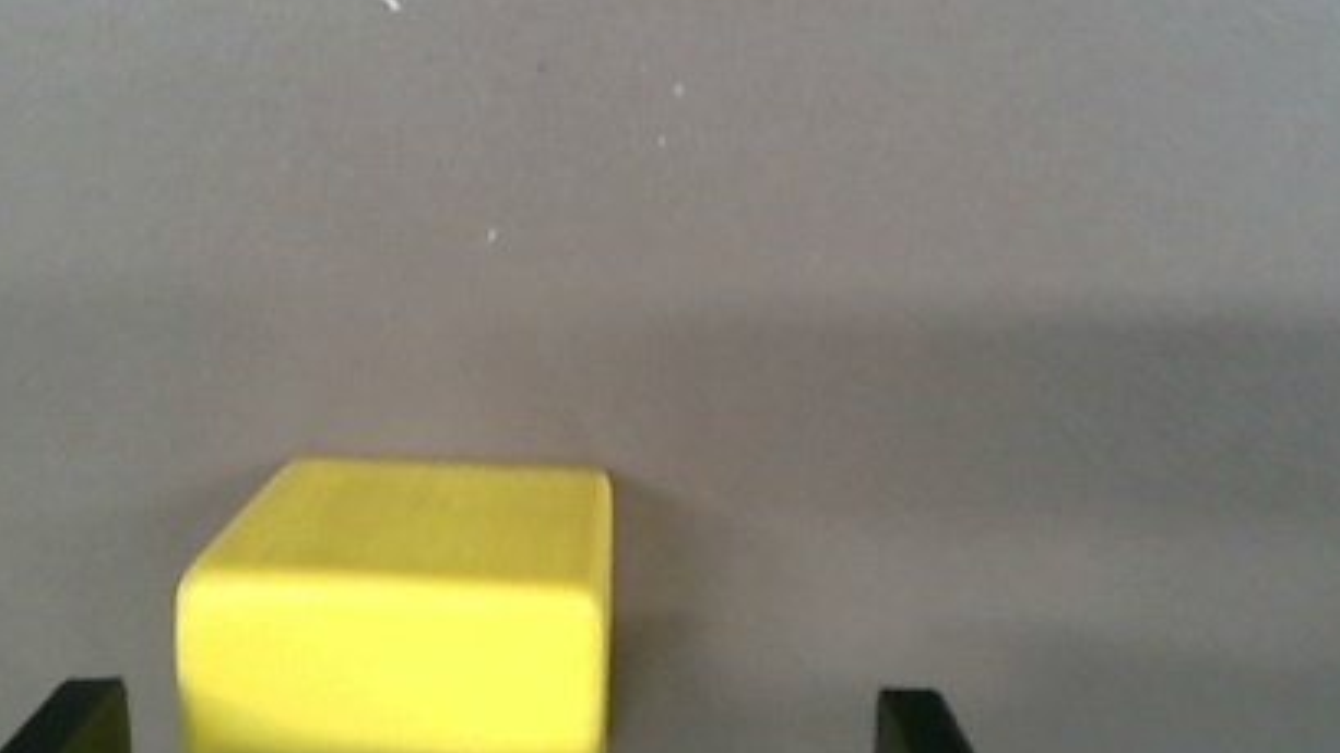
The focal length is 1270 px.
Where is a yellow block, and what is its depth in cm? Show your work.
Location: (398, 623)
Edge pixels: (184, 709), (603, 724)
Size in pixels = √((603 - 184)² + (724 - 709)²) = 419 px
Physical size ≈ 4.8 cm
Distance from the camera = focal length × physical size / size in pixels = 1270 × 4.8 / 419 = 14.5 cm
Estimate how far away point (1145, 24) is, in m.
0.179
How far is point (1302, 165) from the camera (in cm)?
18.1
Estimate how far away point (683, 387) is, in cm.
18.8
